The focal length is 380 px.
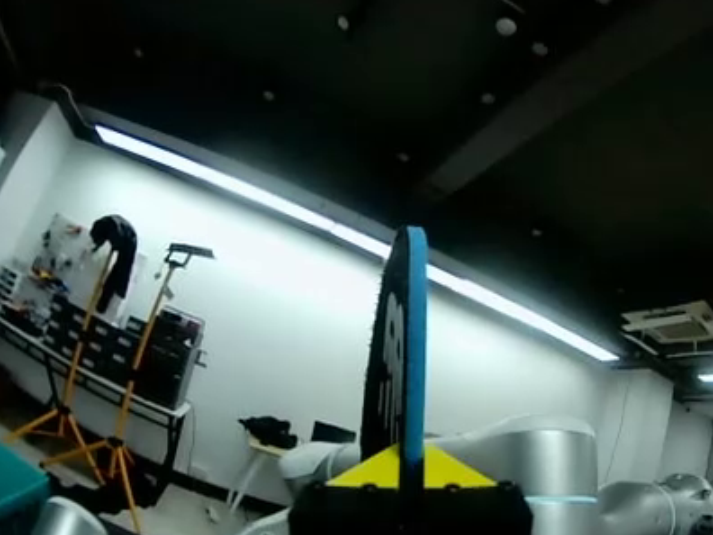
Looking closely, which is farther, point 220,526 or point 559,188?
point 559,188

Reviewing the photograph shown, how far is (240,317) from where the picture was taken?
305.6cm

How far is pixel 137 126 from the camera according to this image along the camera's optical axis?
2.858m

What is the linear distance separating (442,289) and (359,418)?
1.470 m

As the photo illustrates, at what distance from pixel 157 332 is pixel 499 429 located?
2717 mm

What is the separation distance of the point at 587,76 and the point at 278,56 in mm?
2190

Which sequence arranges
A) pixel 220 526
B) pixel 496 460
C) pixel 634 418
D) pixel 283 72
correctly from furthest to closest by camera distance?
pixel 634 418
pixel 283 72
pixel 220 526
pixel 496 460

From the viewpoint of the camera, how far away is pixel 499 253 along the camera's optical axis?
351.4 cm

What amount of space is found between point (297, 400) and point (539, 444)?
2.937 metres

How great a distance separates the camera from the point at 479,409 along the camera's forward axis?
3379 mm

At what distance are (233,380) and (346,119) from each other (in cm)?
234.9

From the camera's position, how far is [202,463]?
105.96 inches

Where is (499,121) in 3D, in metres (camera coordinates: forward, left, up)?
(2.068, -0.831, 0.908)

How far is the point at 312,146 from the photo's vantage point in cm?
326.6

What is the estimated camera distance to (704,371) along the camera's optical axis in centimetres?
345.2

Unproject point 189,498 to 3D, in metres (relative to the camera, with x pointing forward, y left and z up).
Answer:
(2.499, 1.457, -1.824)

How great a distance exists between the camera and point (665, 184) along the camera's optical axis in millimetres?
2140

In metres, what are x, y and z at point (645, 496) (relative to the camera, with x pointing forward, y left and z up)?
(0.290, -0.338, -0.266)

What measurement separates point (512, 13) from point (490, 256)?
231.4cm

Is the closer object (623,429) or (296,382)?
(296,382)

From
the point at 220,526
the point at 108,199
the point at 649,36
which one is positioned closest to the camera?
the point at 649,36

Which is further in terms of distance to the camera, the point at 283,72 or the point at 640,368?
the point at 640,368

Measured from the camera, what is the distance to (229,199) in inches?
131.17
